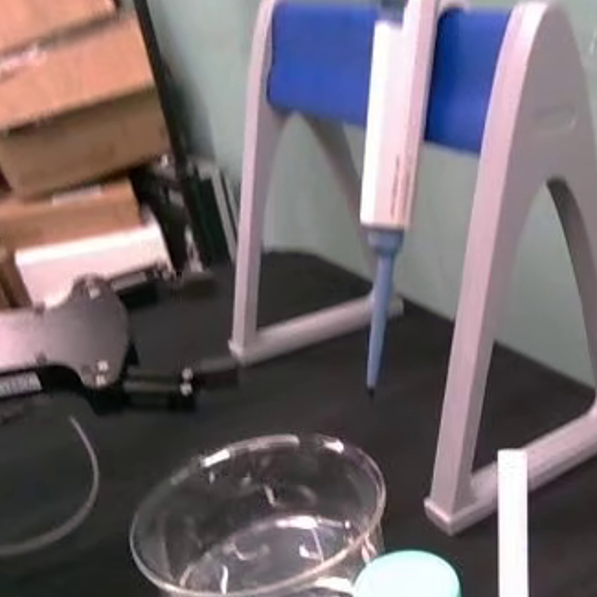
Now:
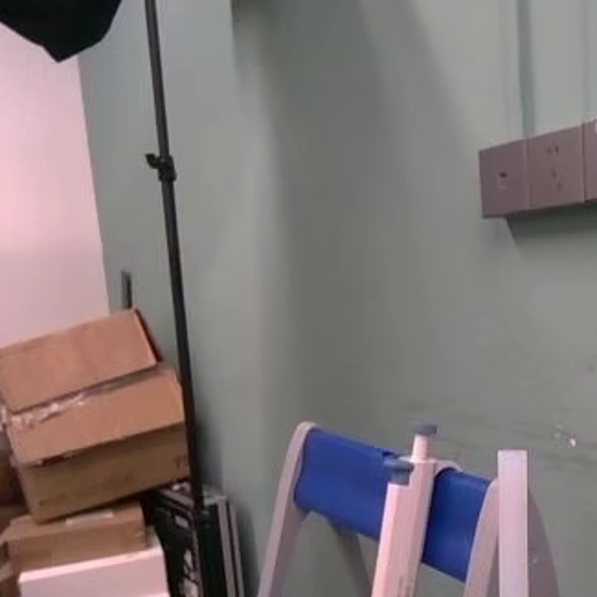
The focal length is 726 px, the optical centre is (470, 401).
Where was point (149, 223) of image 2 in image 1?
out of view
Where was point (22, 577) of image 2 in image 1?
[19, 259]
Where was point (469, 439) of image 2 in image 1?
hidden
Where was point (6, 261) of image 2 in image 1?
out of view
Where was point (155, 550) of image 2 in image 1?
[152, 229]
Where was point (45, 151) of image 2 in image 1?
out of view
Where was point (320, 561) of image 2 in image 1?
[325, 233]
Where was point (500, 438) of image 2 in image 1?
hidden
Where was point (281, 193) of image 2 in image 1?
out of view
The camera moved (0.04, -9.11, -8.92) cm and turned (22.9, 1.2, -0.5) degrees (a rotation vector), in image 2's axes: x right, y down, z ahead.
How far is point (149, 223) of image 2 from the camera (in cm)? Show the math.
In image 1: out of view, so can't triangulate
Depth ~ 204.6 cm
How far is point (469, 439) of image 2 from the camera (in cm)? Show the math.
In image 1: hidden, so can't triangulate
Depth ~ 106.4 cm
